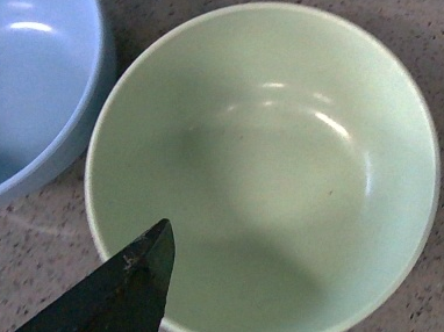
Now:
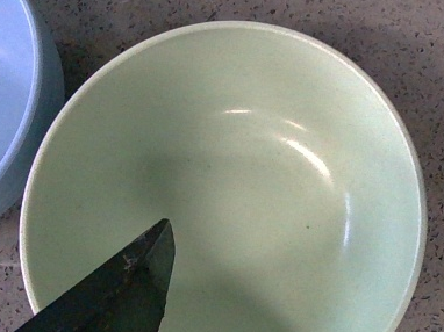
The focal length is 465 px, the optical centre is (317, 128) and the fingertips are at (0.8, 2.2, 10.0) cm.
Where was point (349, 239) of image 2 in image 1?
[369, 202]
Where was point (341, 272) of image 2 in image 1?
[361, 230]
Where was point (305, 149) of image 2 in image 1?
[330, 120]
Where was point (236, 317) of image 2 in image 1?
[266, 269]
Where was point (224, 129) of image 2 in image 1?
[256, 102]
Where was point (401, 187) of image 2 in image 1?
[418, 149]
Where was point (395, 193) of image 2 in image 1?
[413, 155]
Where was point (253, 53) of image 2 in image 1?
[285, 33]
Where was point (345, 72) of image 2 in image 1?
[369, 48]
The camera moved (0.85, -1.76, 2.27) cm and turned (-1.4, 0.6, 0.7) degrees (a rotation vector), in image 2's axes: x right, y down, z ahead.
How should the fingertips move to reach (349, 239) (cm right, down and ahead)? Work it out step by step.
Same point in image 1: (369, 202)
Lens distortion: small
Corrected for the turn = (369, 202) rotated by (1.4, -0.6, -0.7) degrees = (365, 190)
Parallax in y = 190 − 239 = -49 px
Pixels from centre = 190 − 128 = 62 px
Depth = (focal length × move down − pixels from centre × move ahead) ÷ parallax = (465 × (-1.76) − 62 × 2.27) ÷ (-49) = (-818.4 − 140.74) ÷ (-49) = -959.14 ÷ (-49) = 19.6 cm
Right of the camera = (x − centre x) × depth ÷ focal length = (349 − 317) × 19.6 ÷ 465 = 1.3 cm
Down from the camera = (y − centre y) × depth ÷ focal length = (239 − 128) × 19.6 ÷ 465 = 4.7 cm
Offset = (right, down, depth) − fingertips = (1.3, 4.7, 19.6) − (0.8, 2.2, 10.0) = (0.5, 2.5, 9.6) cm
Between the fingers? no
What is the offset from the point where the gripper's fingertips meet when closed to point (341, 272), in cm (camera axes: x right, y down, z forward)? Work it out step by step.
Same point in image 1: (361, 230)
Lens distortion: small
Corrected for the turn = (361, 230) rotated by (1.4, -0.6, -0.7) degrees = (357, 218)
Parallax in y = 218 − 272 = -54 px
Pixels from centre = 218 − 128 = 90 px
Depth = (focal length × move down − pixels from centre × move ahead) ÷ parallax = (465 × (-1.76) − 90 × 2.27) ÷ (-54) = (-818.4 − 204.3) ÷ (-54) = -1022.7 ÷ (-54) = 18.9 cm
Right of the camera = (x − centre x) × depth ÷ focal length = (341 − 317) × 18.9 ÷ 465 = 1.0 cm
Down from the camera = (y − centre y) × depth ÷ focal length = (272 − 128) × 18.9 ÷ 465 = 5.9 cm
Offset = (right, down, depth) − fingertips = (1.0, 5.9, 18.9) − (0.8, 2.2, 10.0) = (0.2, 3.7, 8.9) cm
Between the fingers? no
